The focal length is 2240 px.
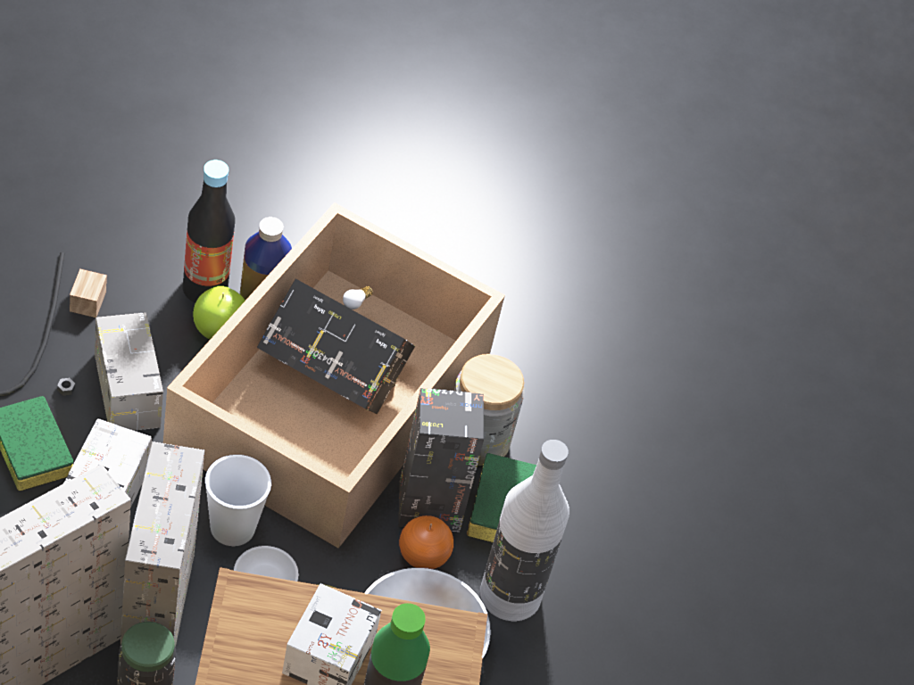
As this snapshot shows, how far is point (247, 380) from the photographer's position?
9.427 feet

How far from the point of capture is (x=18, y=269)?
293.5cm

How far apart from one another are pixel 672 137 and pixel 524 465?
2.233 ft

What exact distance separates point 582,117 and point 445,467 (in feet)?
2.587

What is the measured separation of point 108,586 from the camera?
2501 mm

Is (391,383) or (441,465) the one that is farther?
(391,383)

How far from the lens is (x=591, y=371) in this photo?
9.743 ft

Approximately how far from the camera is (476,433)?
2.629 meters

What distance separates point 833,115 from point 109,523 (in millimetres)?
1433

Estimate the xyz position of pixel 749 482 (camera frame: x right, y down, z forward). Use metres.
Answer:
(0.377, 0.182, 2.892)

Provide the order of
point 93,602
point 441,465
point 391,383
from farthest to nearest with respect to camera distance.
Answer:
point 391,383, point 441,465, point 93,602

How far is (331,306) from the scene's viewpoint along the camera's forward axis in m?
2.827

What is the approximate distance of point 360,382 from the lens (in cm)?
280.7

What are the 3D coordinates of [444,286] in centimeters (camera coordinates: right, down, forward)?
(-1.7, -7.2, 290.4)

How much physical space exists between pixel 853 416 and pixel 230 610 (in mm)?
1122

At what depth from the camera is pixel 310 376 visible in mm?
2819

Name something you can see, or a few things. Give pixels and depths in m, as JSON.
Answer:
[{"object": "bottle", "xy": [527, 540], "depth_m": 2.574}]

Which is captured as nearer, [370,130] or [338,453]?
[338,453]
